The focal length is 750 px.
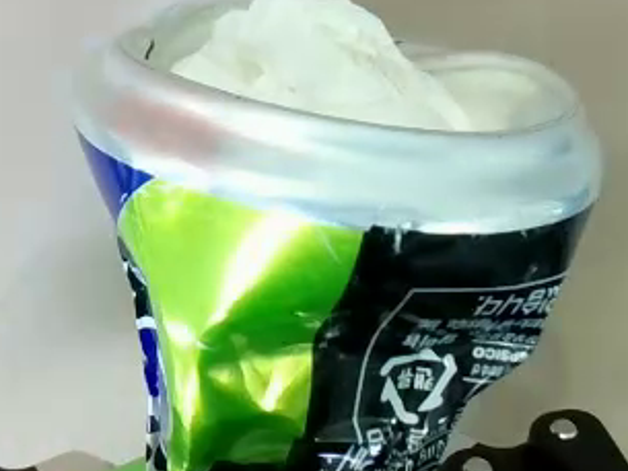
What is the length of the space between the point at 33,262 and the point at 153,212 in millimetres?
114

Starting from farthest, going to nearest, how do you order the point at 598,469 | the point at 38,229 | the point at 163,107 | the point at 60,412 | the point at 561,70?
the point at 60,412, the point at 38,229, the point at 561,70, the point at 598,469, the point at 163,107

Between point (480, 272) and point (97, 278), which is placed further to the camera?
point (97, 278)

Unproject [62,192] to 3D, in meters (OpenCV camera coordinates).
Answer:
(-0.060, -0.010, 0.173)

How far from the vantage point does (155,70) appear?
0.084 metres

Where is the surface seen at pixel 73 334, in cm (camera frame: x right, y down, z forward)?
(-6.4, 2.7, 19.1)

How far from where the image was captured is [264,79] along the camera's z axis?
3.43 inches

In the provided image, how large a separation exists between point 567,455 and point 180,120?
7.9 centimetres

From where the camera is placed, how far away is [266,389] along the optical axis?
0.281 ft

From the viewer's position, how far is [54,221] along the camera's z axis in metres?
0.176

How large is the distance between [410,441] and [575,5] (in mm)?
95

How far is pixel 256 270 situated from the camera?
3.14 inches

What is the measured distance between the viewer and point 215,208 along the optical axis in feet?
0.260

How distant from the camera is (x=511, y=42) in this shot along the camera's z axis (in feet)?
0.475

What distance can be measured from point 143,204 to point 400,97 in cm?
3.3

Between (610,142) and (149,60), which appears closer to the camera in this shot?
(149,60)

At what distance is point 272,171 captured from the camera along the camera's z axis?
7.7cm

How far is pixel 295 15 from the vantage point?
0.092 meters

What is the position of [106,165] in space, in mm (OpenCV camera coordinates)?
(-24, -8, 85)

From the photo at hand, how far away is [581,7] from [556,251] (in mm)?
75

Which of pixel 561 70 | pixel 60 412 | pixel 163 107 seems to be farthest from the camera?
pixel 60 412

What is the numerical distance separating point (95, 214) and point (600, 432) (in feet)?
0.400
